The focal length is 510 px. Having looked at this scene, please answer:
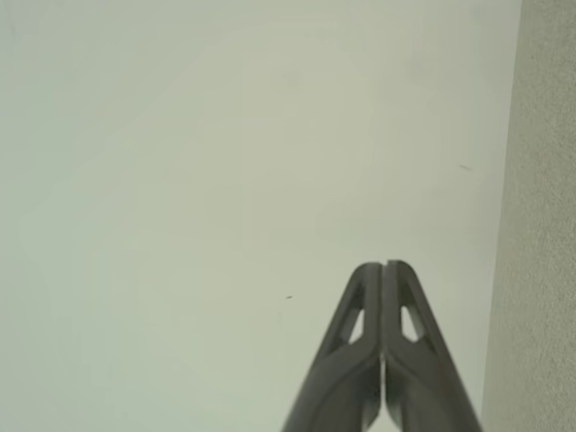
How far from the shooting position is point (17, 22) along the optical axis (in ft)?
1.950

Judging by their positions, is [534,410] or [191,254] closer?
[534,410]

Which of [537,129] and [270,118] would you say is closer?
[537,129]

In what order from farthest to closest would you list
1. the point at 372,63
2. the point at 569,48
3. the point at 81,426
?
the point at 81,426 → the point at 372,63 → the point at 569,48

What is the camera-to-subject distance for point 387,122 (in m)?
0.605

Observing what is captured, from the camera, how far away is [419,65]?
0.580 m

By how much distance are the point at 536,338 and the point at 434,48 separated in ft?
1.242

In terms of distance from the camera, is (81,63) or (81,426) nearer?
(81,63)

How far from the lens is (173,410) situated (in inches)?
28.36

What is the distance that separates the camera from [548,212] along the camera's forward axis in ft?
0.977

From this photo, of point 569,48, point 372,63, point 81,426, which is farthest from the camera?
point 81,426

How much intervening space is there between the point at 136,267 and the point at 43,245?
105 millimetres

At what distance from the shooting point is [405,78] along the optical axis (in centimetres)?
58.7

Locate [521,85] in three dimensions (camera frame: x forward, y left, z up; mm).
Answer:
(370, -178, 103)

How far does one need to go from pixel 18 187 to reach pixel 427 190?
1.545ft

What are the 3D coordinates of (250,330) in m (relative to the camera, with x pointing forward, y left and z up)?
(0.665, 0.047, -0.148)

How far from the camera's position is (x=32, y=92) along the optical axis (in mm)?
613

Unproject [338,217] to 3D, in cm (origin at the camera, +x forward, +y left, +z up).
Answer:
(64.7, -6.4, -0.1)

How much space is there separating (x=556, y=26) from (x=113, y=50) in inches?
18.49

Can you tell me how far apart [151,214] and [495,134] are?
1.384 feet

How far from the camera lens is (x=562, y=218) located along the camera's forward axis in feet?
0.908

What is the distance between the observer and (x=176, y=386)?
2.322ft

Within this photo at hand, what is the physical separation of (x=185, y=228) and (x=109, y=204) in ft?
0.285
